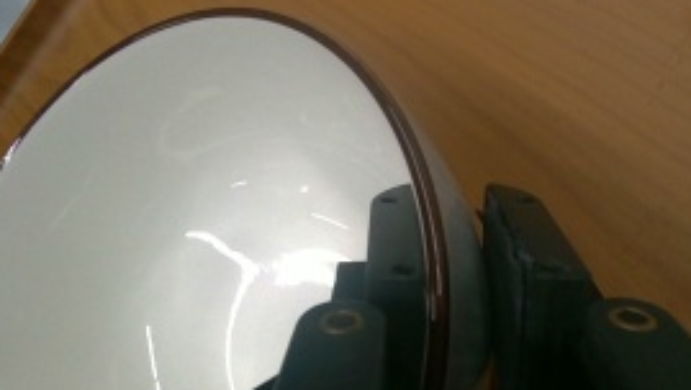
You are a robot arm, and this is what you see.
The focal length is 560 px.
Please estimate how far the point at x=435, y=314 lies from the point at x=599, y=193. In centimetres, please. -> 7.0 cm
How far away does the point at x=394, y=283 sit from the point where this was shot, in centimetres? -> 7.2 cm
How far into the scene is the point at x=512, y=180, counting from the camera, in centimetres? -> 13.2 cm
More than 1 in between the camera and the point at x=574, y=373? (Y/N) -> Y
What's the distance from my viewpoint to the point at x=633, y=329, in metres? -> 0.063 m
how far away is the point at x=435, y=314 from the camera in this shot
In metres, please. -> 0.071 m
